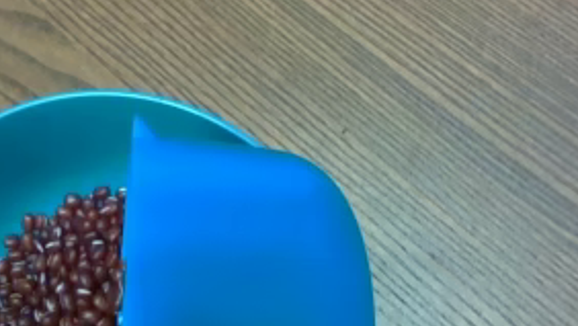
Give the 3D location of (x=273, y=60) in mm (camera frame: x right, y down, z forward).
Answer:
(-9, -50, 334)

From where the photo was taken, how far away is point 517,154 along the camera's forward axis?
0.329 meters

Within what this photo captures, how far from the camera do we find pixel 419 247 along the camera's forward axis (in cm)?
31.4

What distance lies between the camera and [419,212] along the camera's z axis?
0.319 metres

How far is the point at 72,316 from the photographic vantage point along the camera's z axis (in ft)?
0.796

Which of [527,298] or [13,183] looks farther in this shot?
[527,298]

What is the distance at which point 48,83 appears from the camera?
1.058 feet

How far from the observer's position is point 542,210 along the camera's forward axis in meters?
0.323

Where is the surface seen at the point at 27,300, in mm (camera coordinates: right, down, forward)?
(-102, 54, 244)

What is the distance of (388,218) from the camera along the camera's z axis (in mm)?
317

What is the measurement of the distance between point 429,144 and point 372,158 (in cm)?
2.7

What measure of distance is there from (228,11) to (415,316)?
0.169 m

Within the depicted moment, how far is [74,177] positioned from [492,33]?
0.209 m

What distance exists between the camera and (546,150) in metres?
0.330

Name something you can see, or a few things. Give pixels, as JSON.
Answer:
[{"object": "small blue plastic scoop", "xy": [246, 308]}]

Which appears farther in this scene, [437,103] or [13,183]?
[437,103]

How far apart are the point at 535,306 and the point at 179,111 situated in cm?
18.5
